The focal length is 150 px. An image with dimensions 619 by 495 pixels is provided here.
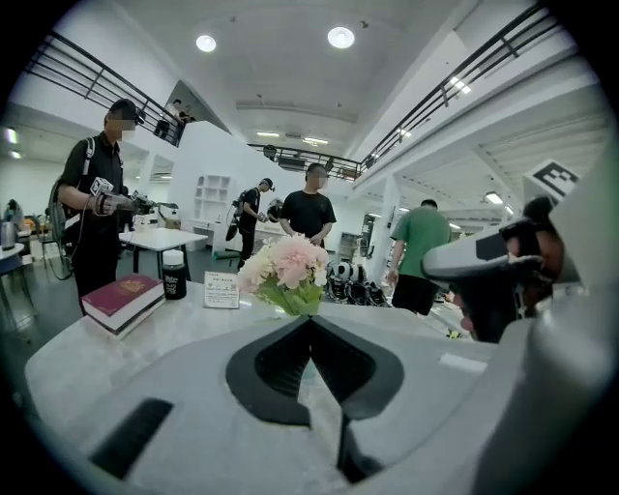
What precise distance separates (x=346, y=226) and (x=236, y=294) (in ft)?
20.06

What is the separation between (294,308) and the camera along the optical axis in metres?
0.23

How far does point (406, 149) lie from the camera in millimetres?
1967

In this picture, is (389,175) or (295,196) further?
(389,175)

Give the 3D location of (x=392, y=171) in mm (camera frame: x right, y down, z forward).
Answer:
(1634, -1421, 2520)

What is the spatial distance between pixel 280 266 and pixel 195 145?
493.4cm

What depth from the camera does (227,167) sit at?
10.093ft

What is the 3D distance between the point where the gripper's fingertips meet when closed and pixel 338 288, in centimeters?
244.3

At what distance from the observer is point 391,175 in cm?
256.7

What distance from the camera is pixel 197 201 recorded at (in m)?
3.03

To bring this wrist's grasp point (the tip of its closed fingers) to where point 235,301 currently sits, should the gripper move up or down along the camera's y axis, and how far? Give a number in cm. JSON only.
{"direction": "down", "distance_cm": 14.1}

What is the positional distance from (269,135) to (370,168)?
6329 mm

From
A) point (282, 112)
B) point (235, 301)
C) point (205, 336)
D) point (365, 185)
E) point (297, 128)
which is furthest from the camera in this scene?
point (297, 128)

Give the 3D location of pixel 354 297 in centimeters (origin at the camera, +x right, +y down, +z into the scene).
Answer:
(69.4, 85.8, 215.6)

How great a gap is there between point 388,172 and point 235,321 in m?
3.41

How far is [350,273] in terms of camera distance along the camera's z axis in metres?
2.91

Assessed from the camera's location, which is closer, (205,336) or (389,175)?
(205,336)

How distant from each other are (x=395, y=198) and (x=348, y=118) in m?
5.12

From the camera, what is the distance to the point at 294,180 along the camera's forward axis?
11.478 feet

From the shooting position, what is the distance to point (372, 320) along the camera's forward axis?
1.660 ft

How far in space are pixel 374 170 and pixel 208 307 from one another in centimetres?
390.5

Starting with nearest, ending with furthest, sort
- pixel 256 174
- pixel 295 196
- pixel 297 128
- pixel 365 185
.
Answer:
1. pixel 295 196
2. pixel 256 174
3. pixel 365 185
4. pixel 297 128

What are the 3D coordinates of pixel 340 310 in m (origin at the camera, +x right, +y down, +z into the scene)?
(0.125, 0.277, 0.552)

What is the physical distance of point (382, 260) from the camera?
2.66 m

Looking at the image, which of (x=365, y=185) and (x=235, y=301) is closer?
(x=235, y=301)

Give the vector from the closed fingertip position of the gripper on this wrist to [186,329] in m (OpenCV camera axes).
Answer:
(-0.334, 0.175, 0.171)

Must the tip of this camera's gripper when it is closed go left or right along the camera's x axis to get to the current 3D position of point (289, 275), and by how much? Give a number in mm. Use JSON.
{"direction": "left", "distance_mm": 36}
